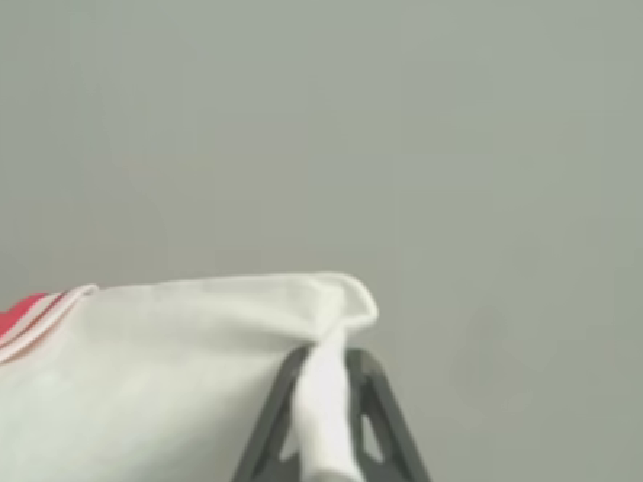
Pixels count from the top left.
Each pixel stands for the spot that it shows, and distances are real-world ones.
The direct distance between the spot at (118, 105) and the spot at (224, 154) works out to 0.055 metres.
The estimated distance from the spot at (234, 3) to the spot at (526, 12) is 0.131 metres.
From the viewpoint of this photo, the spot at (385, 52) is 0.334 metres away.
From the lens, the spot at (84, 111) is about 0.343 metres away.
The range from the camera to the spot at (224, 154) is 0.348 metres.
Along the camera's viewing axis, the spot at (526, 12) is 0.329 metres out.
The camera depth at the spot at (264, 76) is 0.337 metres.
